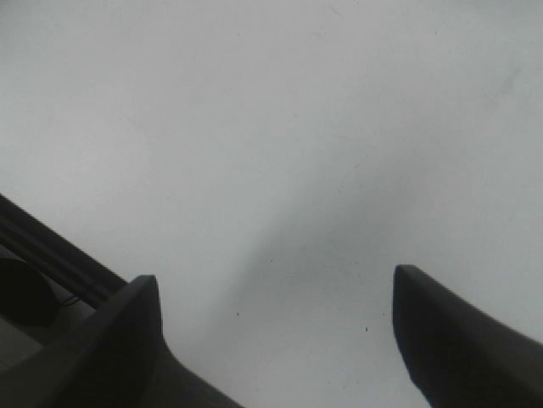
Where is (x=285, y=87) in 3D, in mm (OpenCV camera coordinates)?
(10, -75, 322)

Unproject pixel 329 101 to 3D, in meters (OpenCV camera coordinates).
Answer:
(0.045, -0.066, 0.326)

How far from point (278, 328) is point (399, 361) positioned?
0.097 meters

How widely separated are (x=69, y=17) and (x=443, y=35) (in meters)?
0.283

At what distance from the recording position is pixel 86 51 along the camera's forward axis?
30.2cm

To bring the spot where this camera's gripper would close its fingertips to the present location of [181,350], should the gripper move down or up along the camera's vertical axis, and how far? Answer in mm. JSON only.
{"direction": "down", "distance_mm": 77}

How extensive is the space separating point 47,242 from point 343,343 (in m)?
0.224

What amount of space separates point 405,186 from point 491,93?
10.6 centimetres

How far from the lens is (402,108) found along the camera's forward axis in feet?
1.098

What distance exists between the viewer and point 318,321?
1.043 ft

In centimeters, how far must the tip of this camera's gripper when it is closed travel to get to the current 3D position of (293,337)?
21.2

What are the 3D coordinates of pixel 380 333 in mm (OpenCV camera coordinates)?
(83, 111, 324)

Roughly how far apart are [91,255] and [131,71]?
0.133 m

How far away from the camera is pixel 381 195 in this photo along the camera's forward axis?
0.329m

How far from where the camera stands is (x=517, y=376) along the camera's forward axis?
0.067 meters

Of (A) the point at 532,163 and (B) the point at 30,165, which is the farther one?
(A) the point at 532,163

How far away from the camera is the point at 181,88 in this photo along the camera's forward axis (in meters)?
0.310

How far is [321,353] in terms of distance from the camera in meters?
0.317

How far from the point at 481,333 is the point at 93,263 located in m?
0.274

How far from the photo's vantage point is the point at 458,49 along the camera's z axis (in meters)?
0.344

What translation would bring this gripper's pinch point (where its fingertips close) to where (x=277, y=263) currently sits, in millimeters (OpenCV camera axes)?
(-1, 18, 199)

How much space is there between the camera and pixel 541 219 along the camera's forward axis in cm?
34.8

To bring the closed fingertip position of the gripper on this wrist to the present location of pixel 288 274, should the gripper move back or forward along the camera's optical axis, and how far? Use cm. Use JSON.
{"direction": "forward", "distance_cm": 20.0}
